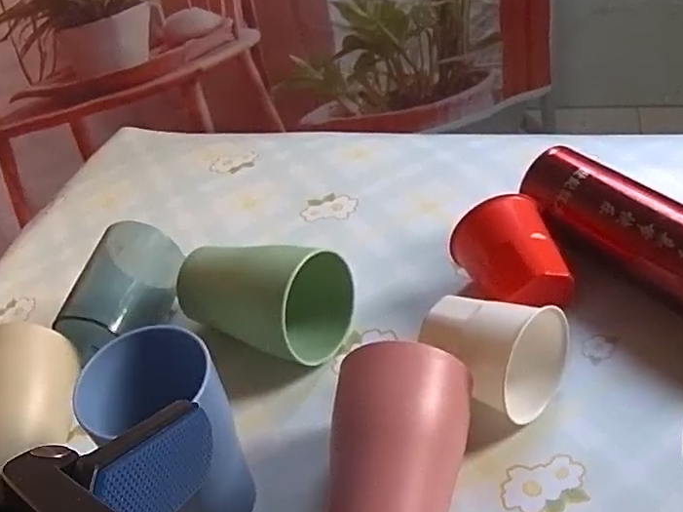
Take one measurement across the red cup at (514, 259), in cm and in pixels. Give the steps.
True size: about 6.0 cm
Edges: (469, 284), (554, 238)
Apparent size = sqrt((554 - 469)^2 + (284 - 238)^2) = 97 px
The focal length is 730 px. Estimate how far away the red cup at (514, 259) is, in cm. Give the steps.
Depth = focal length * true size / apparent size = 730 * 6.0 / 97 = 45.2 cm
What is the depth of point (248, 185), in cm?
62.1
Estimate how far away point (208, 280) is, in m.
0.443
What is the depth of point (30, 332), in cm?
39.6
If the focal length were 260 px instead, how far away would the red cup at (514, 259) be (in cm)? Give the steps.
Depth = focal length * true size / apparent size = 260 * 6.0 / 97 = 16.1 cm
